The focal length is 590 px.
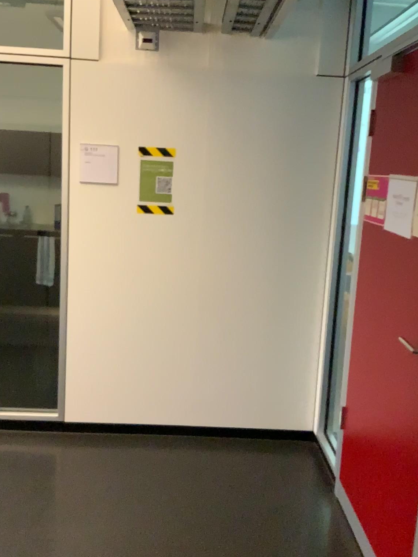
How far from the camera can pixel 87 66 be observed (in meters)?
3.16

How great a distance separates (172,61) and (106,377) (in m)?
1.84

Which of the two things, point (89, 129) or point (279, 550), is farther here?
point (89, 129)

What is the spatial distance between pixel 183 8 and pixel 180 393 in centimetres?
212

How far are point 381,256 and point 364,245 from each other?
0.69ft

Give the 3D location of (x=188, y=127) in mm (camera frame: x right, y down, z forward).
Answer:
(-112, -839, 3240)

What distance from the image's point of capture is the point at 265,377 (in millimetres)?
3532

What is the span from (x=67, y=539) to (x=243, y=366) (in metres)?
1.39

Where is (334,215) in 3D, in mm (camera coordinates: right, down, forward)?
(711, -358, 3317)

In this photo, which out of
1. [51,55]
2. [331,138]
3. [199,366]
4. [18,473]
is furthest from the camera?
[199,366]

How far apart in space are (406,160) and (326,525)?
1666 millimetres

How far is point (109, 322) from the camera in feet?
11.3

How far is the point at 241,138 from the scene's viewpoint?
326 cm

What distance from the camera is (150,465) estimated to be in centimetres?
319

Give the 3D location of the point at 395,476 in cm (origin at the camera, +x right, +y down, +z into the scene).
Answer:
(70, 74, 223)

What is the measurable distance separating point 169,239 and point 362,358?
1.27 m

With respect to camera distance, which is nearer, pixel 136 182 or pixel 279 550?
pixel 279 550

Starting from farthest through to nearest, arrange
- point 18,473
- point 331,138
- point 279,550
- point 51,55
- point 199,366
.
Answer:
1. point 199,366
2. point 331,138
3. point 18,473
4. point 51,55
5. point 279,550

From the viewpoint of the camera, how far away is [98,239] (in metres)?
3.33

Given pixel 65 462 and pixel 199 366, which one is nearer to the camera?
pixel 65 462

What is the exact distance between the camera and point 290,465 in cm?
329

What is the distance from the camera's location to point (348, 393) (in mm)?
2919

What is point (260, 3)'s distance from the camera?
2502 mm
